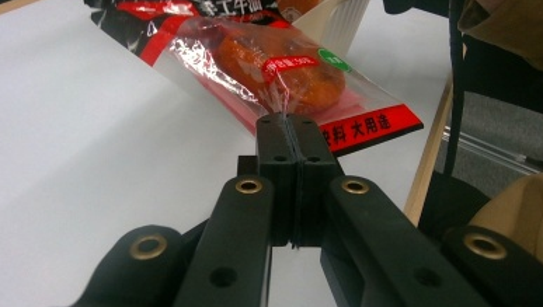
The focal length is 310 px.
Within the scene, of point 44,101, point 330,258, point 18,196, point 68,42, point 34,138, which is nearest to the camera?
point 330,258

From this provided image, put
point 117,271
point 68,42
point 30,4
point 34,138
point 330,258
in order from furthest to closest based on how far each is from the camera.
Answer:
point 30,4
point 68,42
point 34,138
point 330,258
point 117,271

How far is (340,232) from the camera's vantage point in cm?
7.0

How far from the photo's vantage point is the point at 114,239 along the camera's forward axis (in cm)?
19.9

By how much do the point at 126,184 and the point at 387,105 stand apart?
0.189 metres

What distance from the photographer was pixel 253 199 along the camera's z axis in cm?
7.2

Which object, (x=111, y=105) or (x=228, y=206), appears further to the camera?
(x=111, y=105)

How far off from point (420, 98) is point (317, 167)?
0.286m

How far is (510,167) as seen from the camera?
1.315 meters

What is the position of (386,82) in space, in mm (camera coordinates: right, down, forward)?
(127, -79, 338)

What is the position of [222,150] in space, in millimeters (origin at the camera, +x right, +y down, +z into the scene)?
(-41, -2, 255)

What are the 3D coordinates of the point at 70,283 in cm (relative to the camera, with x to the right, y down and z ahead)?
(-12.1, 7.9, 17.8)

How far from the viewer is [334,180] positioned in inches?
3.16

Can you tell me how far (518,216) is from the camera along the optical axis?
230 mm

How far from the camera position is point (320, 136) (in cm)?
9.8

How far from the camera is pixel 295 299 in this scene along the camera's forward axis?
18.4 centimetres

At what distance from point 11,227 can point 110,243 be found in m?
0.068

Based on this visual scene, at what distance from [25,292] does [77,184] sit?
0.252ft

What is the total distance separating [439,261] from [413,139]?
0.251 m

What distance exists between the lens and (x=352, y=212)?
0.221 ft

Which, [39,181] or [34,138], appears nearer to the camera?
[39,181]

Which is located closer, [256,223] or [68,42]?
[256,223]

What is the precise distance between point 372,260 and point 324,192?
0.088 ft
